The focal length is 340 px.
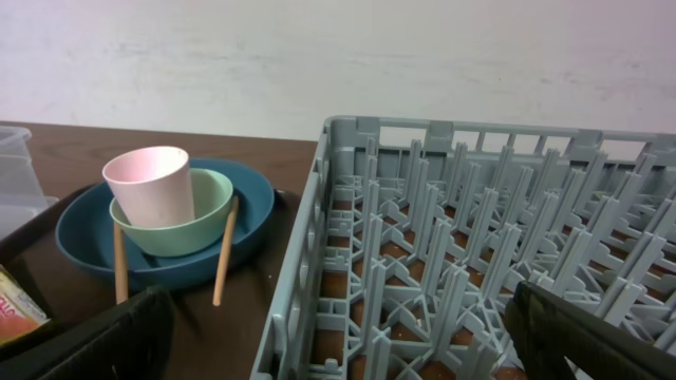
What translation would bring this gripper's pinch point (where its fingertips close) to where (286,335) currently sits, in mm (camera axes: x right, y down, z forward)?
(-25, 40, 81)

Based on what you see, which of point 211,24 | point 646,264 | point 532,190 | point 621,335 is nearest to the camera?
point 621,335

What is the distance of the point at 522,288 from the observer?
0.091 m

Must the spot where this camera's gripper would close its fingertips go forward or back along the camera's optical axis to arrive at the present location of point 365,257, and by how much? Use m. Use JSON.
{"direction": "forward", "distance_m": 0.191}

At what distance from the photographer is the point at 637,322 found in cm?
28.2

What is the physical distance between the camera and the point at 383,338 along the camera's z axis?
0.595 ft

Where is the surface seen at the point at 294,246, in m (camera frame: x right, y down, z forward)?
(-0.026, 0.037, 0.221)

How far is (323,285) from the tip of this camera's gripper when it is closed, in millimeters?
232

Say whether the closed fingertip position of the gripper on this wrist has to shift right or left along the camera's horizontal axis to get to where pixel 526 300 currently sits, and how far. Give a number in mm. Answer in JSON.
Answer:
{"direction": "right", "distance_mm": 50}

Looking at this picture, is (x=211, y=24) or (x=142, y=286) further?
(x=211, y=24)

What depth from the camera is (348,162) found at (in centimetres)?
47.2

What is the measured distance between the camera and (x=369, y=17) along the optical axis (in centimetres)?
52.2

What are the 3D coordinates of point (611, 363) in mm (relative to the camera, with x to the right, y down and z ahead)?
(51, 32, 62)

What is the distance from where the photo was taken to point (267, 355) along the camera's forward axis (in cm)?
16.6

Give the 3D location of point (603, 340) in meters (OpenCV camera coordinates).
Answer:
(0.051, 0.029, 0.064)

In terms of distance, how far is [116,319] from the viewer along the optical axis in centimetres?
7.3

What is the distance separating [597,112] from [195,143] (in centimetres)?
69.0

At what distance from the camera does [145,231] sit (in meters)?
0.307

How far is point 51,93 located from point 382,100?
0.597 m

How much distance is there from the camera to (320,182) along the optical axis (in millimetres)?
320

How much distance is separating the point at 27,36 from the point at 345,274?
2.187ft

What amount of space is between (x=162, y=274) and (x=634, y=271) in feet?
1.222

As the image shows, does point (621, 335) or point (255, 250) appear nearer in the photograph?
point (621, 335)

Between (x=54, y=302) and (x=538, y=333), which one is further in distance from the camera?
(x=54, y=302)

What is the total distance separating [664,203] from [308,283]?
33.9 centimetres

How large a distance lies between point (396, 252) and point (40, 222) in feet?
1.270

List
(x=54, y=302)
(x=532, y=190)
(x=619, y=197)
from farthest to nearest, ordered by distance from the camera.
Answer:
(x=532, y=190)
(x=619, y=197)
(x=54, y=302)
